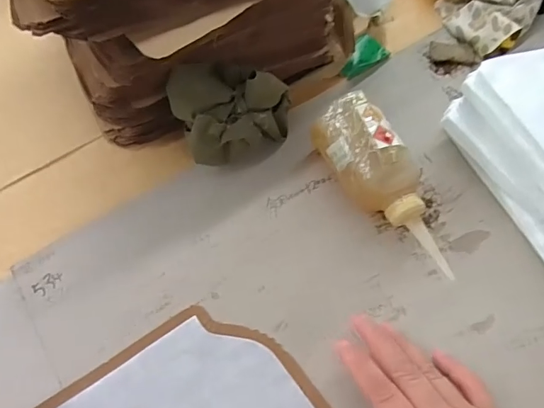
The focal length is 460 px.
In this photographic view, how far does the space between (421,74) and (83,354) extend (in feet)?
1.423

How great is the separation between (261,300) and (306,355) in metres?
0.055

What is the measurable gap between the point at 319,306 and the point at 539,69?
27.6cm

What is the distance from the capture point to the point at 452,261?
0.391 meters

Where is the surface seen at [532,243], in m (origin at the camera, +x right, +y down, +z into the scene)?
(0.215, 0.033, 0.393)

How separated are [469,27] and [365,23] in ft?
0.375

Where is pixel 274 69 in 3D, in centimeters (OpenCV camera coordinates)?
(0.2, -13.6, 46.2)

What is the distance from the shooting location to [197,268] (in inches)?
15.20

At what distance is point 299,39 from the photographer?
0.461m

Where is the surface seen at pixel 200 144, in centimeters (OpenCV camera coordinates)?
(-6.5, -5.4, 41.1)

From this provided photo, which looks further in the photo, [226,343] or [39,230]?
[39,230]

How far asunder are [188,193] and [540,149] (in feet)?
0.956

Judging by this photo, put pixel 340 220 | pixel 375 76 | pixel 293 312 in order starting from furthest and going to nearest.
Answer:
pixel 375 76
pixel 340 220
pixel 293 312

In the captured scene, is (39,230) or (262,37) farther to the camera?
(262,37)

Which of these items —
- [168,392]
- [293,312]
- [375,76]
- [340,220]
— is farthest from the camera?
[375,76]

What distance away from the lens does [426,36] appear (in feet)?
1.748

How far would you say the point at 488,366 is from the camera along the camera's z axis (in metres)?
0.341

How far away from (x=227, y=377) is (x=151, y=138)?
0.773 ft

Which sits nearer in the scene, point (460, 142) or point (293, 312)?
point (293, 312)

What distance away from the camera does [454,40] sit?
530 mm

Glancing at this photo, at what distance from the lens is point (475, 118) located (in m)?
0.410

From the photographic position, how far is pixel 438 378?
1.050ft

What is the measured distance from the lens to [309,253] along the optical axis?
1.298ft
